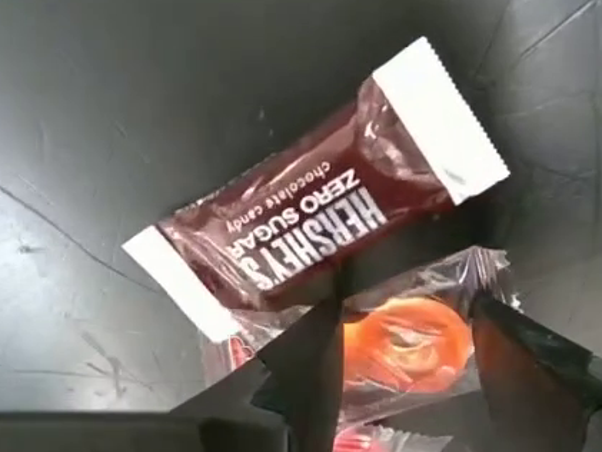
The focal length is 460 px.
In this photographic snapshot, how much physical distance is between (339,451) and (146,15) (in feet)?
0.358

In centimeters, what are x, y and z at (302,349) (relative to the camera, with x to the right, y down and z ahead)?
(0.0, 2.0, 7.7)

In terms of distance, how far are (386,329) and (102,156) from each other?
7.6 cm

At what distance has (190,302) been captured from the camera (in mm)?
113

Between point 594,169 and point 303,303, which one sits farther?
point 303,303

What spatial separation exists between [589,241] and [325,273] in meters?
0.059

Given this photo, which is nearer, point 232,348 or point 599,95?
point 599,95

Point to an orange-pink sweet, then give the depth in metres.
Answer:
[402, 336], 0.104 metres

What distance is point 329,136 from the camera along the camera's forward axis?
94mm

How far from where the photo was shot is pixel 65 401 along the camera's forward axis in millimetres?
147

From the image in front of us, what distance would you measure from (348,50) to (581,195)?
0.057 m

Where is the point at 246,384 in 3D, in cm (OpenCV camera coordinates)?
(-0.7, 2.2, 6.6)

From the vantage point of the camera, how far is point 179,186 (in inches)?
4.39

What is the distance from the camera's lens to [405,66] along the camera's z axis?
0.088 meters

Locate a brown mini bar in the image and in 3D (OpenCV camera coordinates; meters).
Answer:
[313, 238], at (0.003, 0.003, 0.098)

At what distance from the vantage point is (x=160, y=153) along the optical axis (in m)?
0.110

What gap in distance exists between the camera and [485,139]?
0.283 ft

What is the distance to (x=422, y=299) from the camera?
0.332 ft
